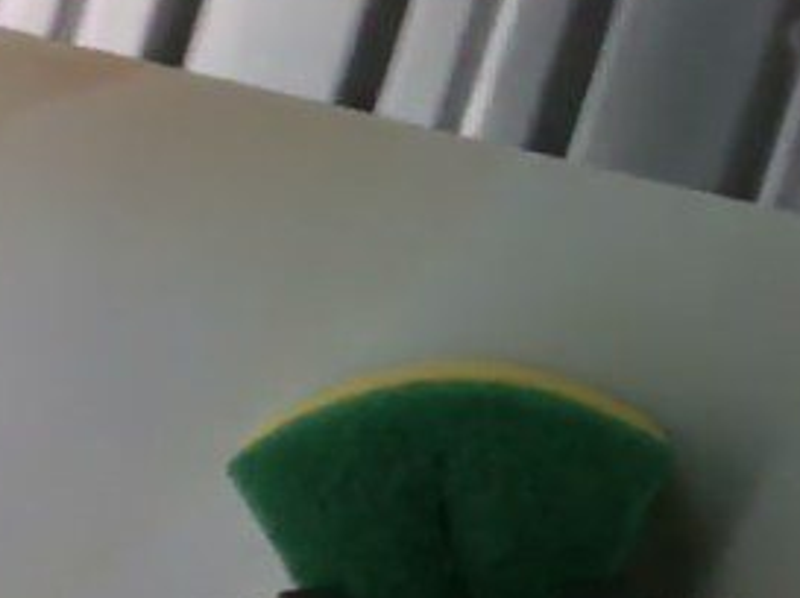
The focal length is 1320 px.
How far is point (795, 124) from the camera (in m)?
0.27
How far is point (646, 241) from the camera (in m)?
0.27
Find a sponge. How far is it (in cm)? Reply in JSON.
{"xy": [449, 485], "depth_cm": 17.9}
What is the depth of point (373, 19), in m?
0.27
